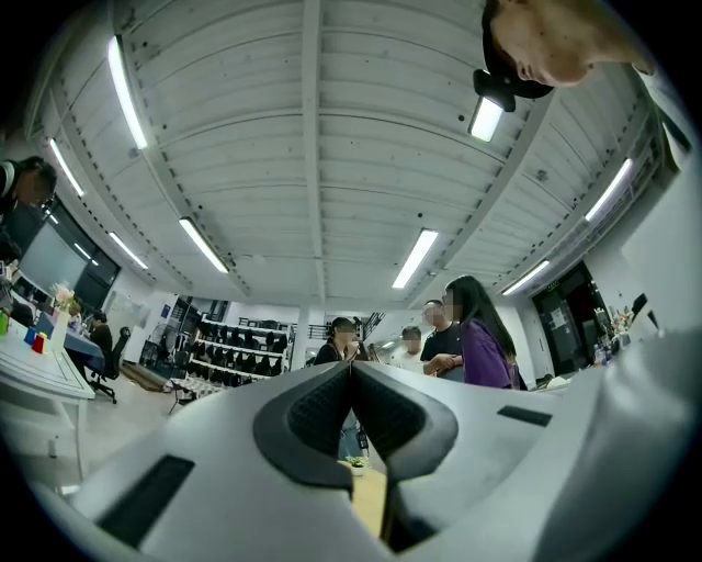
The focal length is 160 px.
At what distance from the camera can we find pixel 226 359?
252.1 cm

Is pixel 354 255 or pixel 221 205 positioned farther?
pixel 354 255

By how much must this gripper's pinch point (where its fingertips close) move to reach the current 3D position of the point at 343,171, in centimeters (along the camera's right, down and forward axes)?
(-6.9, -119.4, 144.3)

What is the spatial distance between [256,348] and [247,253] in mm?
1779

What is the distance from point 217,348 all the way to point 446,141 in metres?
4.60

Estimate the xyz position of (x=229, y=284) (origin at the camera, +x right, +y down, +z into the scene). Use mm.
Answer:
(-2905, 107, 3504)

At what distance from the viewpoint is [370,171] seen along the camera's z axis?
154.3 cm

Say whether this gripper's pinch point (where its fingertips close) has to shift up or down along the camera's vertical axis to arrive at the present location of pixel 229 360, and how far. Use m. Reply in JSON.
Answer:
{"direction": "down", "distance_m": 1.451}

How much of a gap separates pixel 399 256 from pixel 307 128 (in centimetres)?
217.5

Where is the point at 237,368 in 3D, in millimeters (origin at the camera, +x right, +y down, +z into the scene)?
(-2058, 1615, 2487)

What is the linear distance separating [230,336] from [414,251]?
354.9cm

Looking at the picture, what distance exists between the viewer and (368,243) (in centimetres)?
243.9

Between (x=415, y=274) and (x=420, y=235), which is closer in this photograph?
(x=420, y=235)

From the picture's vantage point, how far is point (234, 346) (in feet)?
8.70

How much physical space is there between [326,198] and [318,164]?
433 millimetres

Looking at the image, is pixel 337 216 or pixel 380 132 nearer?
pixel 380 132

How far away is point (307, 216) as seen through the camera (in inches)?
80.76

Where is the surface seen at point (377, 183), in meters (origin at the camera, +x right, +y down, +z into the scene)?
(0.310, -1.065, 1.659)

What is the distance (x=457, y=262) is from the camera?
2.73 metres

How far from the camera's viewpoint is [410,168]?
1.48 m

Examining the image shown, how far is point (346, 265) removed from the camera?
2.91 metres

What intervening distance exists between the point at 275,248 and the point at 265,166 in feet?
4.43

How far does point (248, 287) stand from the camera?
11.969ft

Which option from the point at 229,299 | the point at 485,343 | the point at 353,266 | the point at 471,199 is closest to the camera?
the point at 485,343

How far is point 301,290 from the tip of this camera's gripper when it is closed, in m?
3.79

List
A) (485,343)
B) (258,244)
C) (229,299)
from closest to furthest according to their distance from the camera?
1. (485,343)
2. (258,244)
3. (229,299)

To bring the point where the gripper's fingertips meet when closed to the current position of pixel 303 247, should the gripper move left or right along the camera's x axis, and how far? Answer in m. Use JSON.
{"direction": "left", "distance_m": 0.744}
